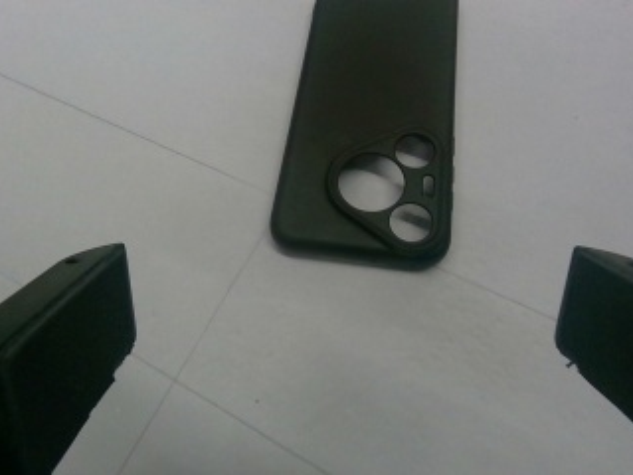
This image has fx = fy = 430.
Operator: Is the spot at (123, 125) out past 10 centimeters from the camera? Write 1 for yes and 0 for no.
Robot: 1
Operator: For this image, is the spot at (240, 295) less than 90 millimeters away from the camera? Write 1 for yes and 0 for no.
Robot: 0
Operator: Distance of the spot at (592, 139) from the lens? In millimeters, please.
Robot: Around 204 millimeters
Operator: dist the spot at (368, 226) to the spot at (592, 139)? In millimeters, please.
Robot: Around 117 millimeters
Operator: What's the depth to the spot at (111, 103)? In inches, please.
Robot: Around 9.2 inches
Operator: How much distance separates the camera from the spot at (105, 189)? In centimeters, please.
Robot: Around 21.3 centimeters
